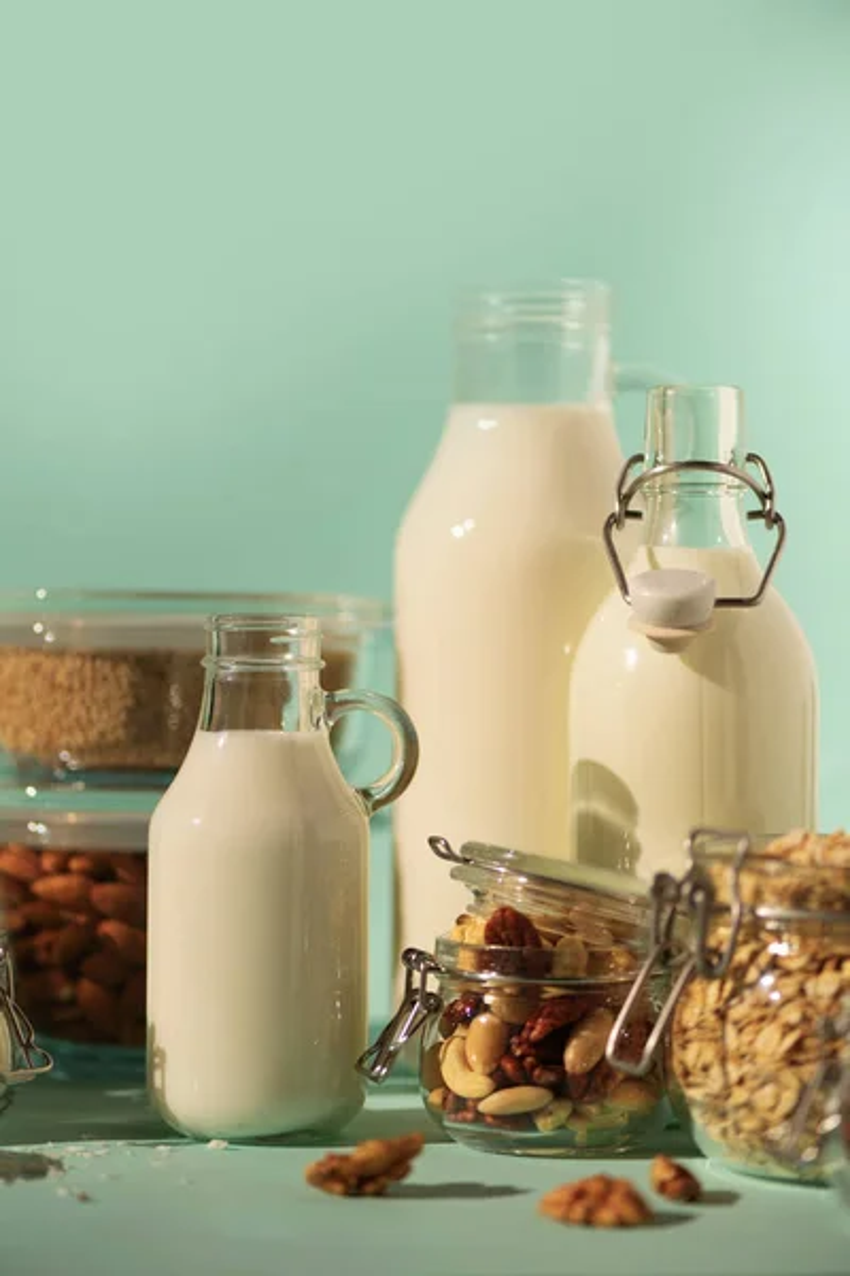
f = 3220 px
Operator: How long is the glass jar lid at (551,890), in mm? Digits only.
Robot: 62
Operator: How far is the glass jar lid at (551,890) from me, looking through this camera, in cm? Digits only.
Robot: 88.3
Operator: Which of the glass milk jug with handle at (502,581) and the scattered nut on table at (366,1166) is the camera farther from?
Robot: glass milk jug with handle
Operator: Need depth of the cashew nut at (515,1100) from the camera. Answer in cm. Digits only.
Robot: 87.9
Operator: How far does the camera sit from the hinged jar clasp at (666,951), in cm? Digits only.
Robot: 90.3
